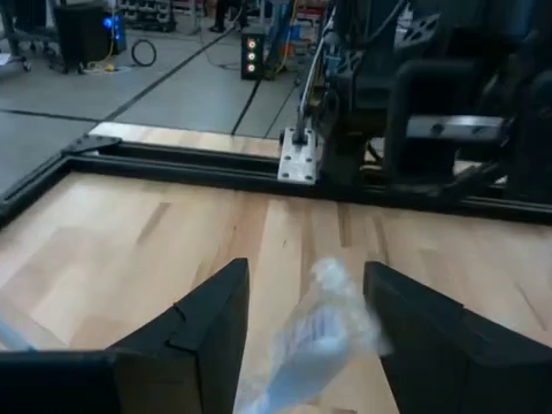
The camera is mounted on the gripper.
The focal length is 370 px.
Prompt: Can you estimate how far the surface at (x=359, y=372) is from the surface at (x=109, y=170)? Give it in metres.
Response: 0.396 meters.

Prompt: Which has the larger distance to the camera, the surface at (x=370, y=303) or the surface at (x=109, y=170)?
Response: The surface at (x=109, y=170).

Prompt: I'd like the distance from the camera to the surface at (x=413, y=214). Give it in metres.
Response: 0.477 meters.

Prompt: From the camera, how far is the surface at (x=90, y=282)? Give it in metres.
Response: 0.333 meters.

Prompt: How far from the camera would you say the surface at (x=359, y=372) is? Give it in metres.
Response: 0.280 meters.

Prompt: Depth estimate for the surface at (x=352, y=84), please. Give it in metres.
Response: 0.397 meters.

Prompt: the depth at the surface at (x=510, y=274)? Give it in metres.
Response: 0.393 meters.

